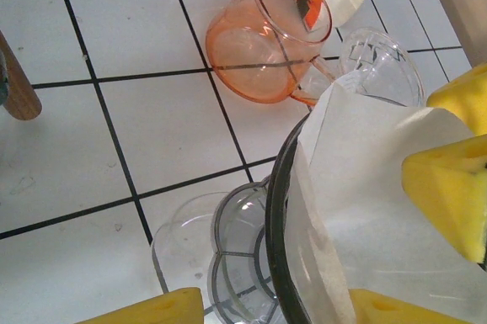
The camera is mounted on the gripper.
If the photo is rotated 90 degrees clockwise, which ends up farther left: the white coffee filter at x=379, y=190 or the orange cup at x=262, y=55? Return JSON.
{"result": "the white coffee filter"}
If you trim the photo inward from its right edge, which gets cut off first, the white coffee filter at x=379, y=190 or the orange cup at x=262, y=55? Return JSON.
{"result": "the white coffee filter"}
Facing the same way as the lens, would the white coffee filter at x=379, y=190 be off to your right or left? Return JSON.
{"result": "right"}
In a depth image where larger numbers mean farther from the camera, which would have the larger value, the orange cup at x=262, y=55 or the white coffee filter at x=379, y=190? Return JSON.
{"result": "the orange cup"}
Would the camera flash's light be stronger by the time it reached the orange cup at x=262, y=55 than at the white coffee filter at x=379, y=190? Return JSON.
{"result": "no"}
